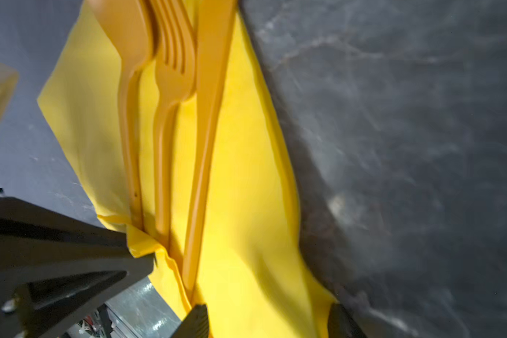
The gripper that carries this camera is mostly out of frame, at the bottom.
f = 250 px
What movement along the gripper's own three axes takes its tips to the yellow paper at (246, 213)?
Left: 0.007 m, up: 0.029 m, forward: 0.023 m
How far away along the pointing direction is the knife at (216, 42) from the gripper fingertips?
0.031 m
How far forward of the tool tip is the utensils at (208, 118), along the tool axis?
0.032 m
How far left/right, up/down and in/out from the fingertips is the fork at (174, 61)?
Left: 0.034 m, up: 0.082 m, forward: 0.041 m
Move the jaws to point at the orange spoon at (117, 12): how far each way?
Left: 0.057 m, up: 0.098 m
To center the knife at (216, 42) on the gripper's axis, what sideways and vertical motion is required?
Left: 0.016 m, up: 0.088 m
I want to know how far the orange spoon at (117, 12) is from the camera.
0.096 m
